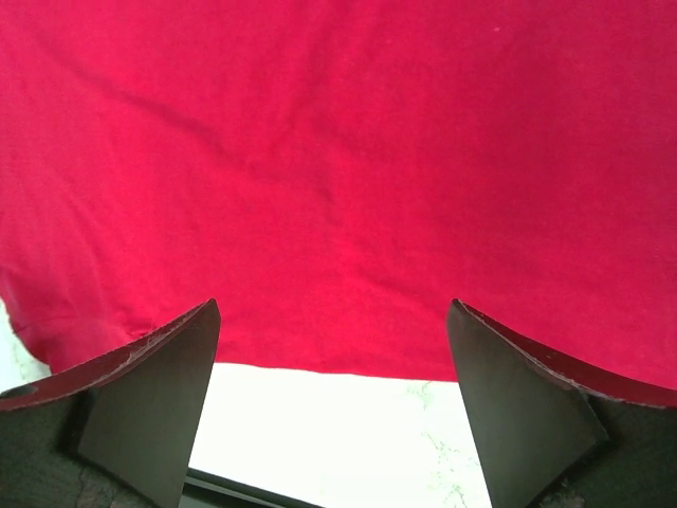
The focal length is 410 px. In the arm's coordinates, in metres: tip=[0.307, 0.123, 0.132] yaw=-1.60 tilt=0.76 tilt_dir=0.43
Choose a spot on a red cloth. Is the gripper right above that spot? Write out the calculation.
Red cloth: at (334, 168)
Where the gripper would land: (407, 253)
Offset right in the image ~ -0.049 m
Offset up in the image ~ 0.052 m
Image right, in the arm's axes = (cos(yaw), sin(yaw)) = (cos(-1.60), sin(-1.60)) = (-0.029, -1.000)
Image up, in the arm's axes = (-sin(yaw), cos(yaw)) = (1.000, -0.029)
Move = offset right * image right + offset up * image up = -0.049 * (-0.029, -1.000) + 0.052 * (1.000, -0.029) = (0.053, 0.047) m
New position = tip + move = (0.307, 0.123) + (0.053, 0.047) = (0.360, 0.170) m
Distance to move = sqrt(0.053**2 + 0.047**2) = 0.071 m
Lined up (within 0.02 m)? 0.071 >= 0.02, so no
